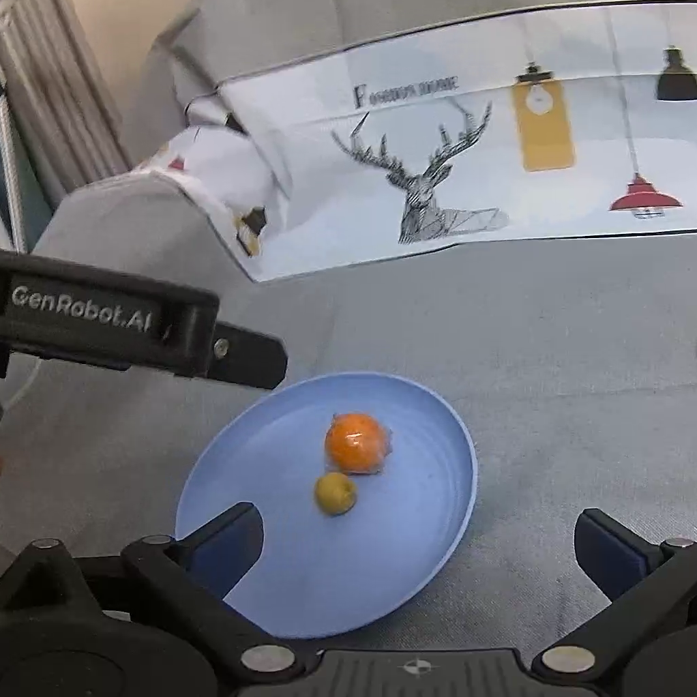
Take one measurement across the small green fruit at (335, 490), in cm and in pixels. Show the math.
True size ≈ 2.6 cm
Edges: (335, 472), (335, 515)
Size in the image = 515 − 472 = 43 px
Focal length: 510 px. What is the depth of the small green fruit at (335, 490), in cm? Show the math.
Depth = focal length × true size / size in the image = 510 × 2.6 / 43 = 30.8 cm
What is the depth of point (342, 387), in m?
0.37
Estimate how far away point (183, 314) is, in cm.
12.6
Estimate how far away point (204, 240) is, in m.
0.50
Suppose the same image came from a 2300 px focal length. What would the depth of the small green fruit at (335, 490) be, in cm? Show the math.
Depth = focal length × true size / size in the image = 2300 × 2.6 / 43 = 139.1 cm
